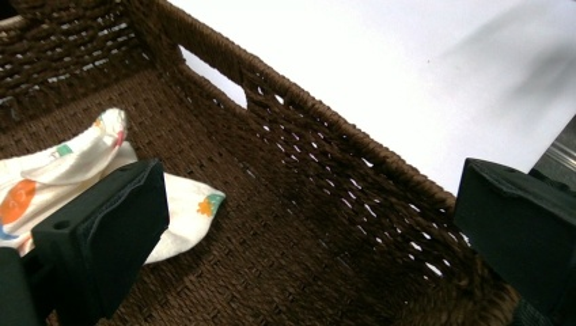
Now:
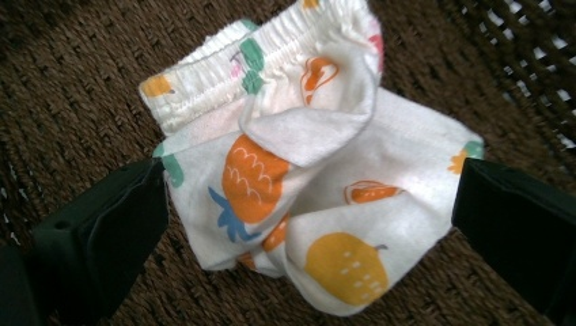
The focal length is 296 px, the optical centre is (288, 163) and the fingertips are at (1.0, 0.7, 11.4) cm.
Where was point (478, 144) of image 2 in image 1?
[219, 195]
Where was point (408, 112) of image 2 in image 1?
[176, 181]
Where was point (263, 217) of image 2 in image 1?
[17, 218]
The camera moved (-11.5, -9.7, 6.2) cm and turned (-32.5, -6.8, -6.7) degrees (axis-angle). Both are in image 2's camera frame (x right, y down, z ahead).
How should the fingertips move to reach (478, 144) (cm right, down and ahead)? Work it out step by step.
Match in image 1: (219, 195)
Lens distortion: small
Without the rotation = (219, 195) rotated by (32.5, 6.8, 6.7) degrees = (257, 11)
Disparity in x = 257 − 478 = -221 px
Pixels from centre = 257 − 288 = -31 px
Depth = (focal length × move right − pixels from centre × move ahead) / disparity = (296 × (-11.5) − (-31) × 6.2) / (-221) = (-3404 − (-192.2)) / (-221) = -3211.8 / (-221) = 14.5 cm
Right of the camera = (x − centre x) × depth / focal length = (478 − 288) × 14.5 / 296 = 9.3 cm
Down from the camera = (y − centre y) × depth / focal length = (144 − 163) × 14.5 / 296 = -0.9 cm
From the fingertips = (right, down, depth) − fingertips = (9.3, -0.9, 14.5) − (1.0, 0.7, 11.4) = (8.3, -1.6, 3.1) cm
Between the fingers? no
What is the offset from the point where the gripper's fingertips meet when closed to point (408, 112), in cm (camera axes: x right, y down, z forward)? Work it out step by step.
Match in image 1: (176, 181)
Lens distortion: small
Without the rotation = (176, 181) rotated by (32.5, 6.8, 6.7) degrees = (211, -12)
Disparity in x = 211 − 408 = -197 px
Pixels from centre = 211 − 288 = -77 px
Depth = (focal length × move right − pixels from centre × move ahead) / disparity = (296 × (-11.5) − (-77) × 6.2) / (-197) = (-3404 − (-477.4)) / (-197) = -2926.6 / (-197) = 14.9 cm
Right of the camera = (x − centre x) × depth / focal length = (408 − 288) × 14.9 / 296 = 6.0 cm
Down from the camera = (y − centre y) × depth / focal length = (112 − 163) × 14.9 / 296 = -2.6 cm
From the fingertips = (right, down, depth) − fingertips = (6.0, -2.6, 14.9) − (1.0, 0.7, 11.4) = (5.0, -3.3, 3.5) cm
Between the fingers? no
